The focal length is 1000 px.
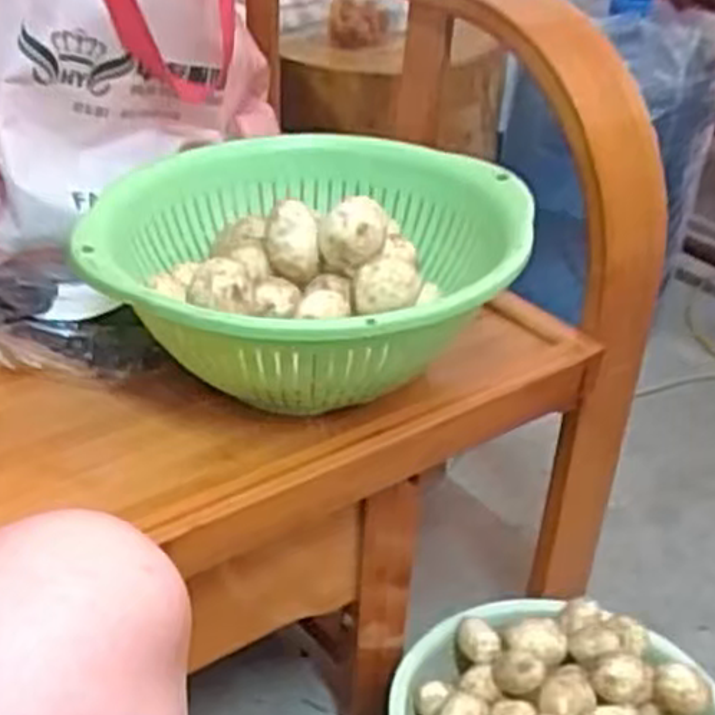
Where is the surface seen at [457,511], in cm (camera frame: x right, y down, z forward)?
(11.3, 18.0, 114.4)

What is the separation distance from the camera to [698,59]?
125.3cm

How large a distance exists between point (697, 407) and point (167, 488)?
3.042 feet

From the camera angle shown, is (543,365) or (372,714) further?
(372,714)

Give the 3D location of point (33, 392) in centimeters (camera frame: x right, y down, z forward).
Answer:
(-22.6, 2.5, 68.8)

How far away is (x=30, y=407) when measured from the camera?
67.7cm

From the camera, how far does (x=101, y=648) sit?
0.40m

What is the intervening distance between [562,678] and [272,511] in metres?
0.33

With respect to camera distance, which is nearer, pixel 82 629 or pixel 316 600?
pixel 82 629

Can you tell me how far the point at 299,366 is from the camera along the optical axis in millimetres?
601

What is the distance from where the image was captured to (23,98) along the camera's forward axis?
2.468 ft

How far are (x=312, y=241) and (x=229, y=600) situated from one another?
27.8cm

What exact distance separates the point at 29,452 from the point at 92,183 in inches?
9.49

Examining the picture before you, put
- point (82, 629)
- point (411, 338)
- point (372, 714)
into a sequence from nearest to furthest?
1. point (82, 629)
2. point (411, 338)
3. point (372, 714)

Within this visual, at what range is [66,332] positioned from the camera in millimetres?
716

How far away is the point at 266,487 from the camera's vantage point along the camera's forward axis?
610mm

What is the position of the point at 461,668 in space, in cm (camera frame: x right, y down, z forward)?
(9.1, 27.3, 85.3)

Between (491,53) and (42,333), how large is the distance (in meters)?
0.67

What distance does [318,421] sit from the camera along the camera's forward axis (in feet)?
2.22

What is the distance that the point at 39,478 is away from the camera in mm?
617

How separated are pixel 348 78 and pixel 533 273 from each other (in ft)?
1.27

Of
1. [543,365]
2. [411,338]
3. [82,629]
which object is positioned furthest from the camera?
[543,365]
